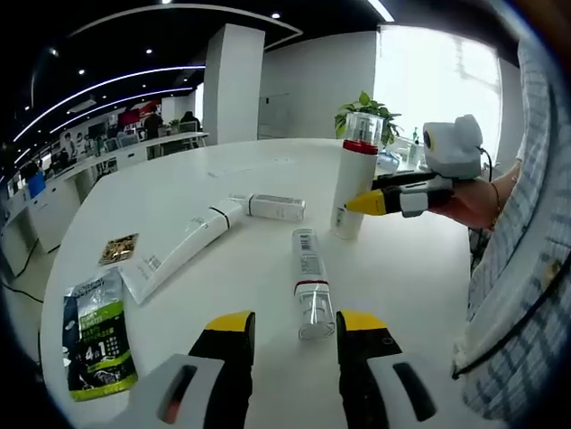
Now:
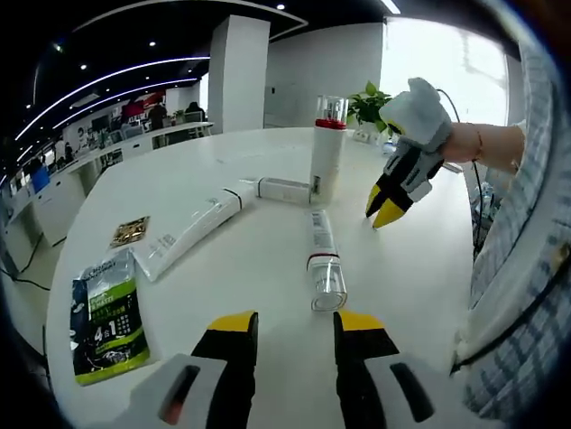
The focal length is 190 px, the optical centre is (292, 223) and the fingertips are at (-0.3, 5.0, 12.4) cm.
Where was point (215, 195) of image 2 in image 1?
[201, 214]
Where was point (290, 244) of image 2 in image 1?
[280, 264]
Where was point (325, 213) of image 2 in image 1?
[314, 234]
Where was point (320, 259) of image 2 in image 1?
[307, 287]
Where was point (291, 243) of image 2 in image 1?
[281, 263]
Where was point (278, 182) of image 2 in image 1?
[269, 199]
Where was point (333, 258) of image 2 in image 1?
[321, 286]
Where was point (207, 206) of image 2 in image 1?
[194, 226]
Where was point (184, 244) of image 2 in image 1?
[170, 266]
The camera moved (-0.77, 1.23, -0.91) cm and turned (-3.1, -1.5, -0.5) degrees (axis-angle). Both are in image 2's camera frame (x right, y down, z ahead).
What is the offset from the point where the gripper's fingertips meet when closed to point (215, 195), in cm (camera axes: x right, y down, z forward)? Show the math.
Match in image 1: (201, 214)
Lens distortion: small
With the camera's turn undone = (201, 214) rotated by (3.1, 1.5, 0.5) degrees = (207, 203)
Disparity in x = 207 - 215 = -8 px, too small to triangulate
Estimated depth: about 24.1 cm
Right of the camera: about -10.5 cm
Down from the camera: about -3.8 cm
From the fingertips = (right, down, depth) - fingertips = (-10.5, -3.8, 24.1) - (-0.3, 5.0, 12.4) = (-10.2, -8.8, 11.7) cm
If I closed now, would that point be between the fingertips? no
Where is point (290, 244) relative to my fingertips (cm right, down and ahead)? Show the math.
Match in image 1: (280, 264)
Lens distortion: too large to triangulate
Estimated depth: about 21.2 cm
Right of the camera = (x - centre x) * depth / focal length = (290 - 292) * 21.2 / 190 = -0.2 cm
Down from the camera = (y - centre y) * depth / focal length = (244 - 223) * 21.2 / 190 = 2.3 cm
From the fingertips = (right, down, depth) - fingertips = (-0.2, 2.3, 21.2) - (-0.3, 5.0, 12.4) = (0.1, -2.7, 8.8) cm
If I closed now, would that point be between the fingertips? no
